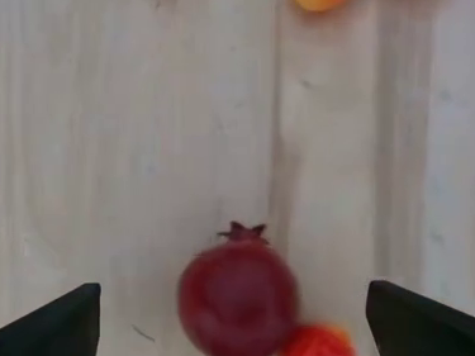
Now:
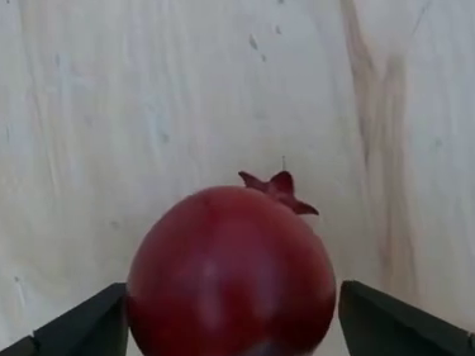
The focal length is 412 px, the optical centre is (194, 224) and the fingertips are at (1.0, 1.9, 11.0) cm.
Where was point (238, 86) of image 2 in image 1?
[203, 151]
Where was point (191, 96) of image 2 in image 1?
[173, 152]
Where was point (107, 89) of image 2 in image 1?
[121, 137]
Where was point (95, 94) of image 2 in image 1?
[113, 138]
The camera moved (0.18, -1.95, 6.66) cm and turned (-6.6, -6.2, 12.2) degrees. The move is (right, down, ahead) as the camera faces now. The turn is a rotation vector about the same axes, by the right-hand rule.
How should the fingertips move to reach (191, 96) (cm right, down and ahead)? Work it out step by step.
Same point in image 1: (173, 152)
Lens distortion: small
Corrected for the turn = (173, 152) rotated by (6.6, 6.2, -12.2) degrees = (197, 104)
Parallax in y = 104 - 96 = 8 px, too small to triangulate
Estimated depth: about 11.9 cm
Right of the camera = (x - centre x) * depth / focal length = (191 - 194) * 11.9 / 412 = -0.1 cm
Down from the camera = (y - centre y) * depth / focal length = (96 - 224) * 11.9 / 412 = -3.7 cm
Offset = (right, down, depth) - fingertips = (-0.1, -3.7, 11.9) - (1.0, 1.9, 11.0) = (-1.1, -5.6, 0.9) cm
Between the fingers? no
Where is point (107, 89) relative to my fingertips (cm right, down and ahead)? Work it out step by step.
Same point in image 1: (121, 137)
Lens distortion: small
Corrected for the turn = (121, 137) rotated by (6.6, 6.2, -12.2) degrees = (143, 101)
Parallax in x = 143 - 107 = 36 px
Pixels from centre = 143 - 194 = -51 px
Depth = (focal length * move right - pixels from centre * move ahead) / parallax = (412 * 0.18 - (-51) * 6.66) / 36 = (74.16 - (-339.66)) / 36 = 413.82 / 36 = 11.5 cm
Right of the camera = (x - centre x) * depth / focal length = (107 - 194) * 11.5 / 412 = -2.4 cm
Down from the camera = (y - centre y) * depth / focal length = (89 - 224) * 11.5 / 412 = -3.8 cm
Offset = (right, down, depth) - fingertips = (-2.4, -3.8, 11.5) - (1.0, 1.9, 11.0) = (-3.4, -5.7, 0.5) cm
Between the fingers? no
